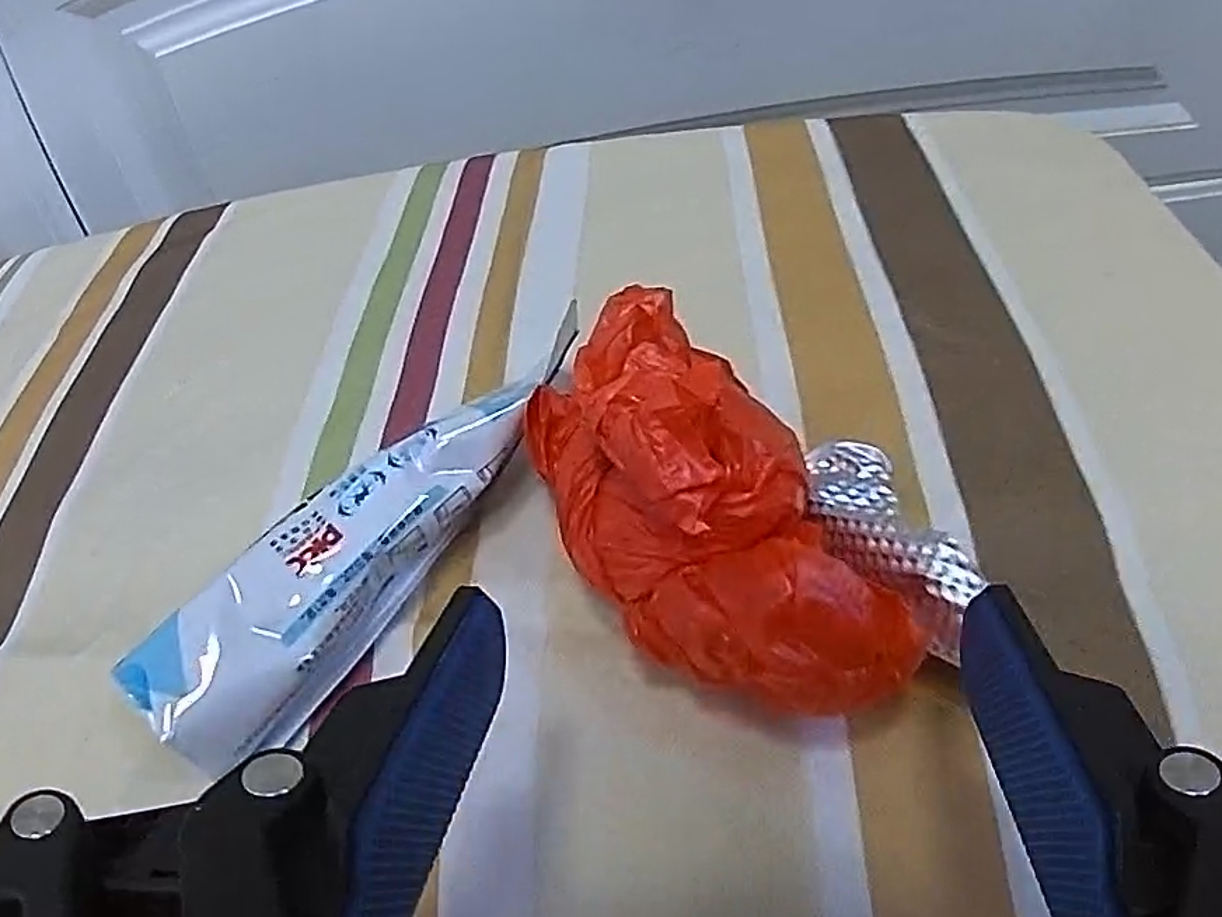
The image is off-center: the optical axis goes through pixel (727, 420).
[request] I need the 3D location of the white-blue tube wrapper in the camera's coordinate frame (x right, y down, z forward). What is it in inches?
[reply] -3.2, 1.4, 6.1
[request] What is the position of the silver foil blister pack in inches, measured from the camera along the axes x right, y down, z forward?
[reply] 1.0, 1.0, 5.5
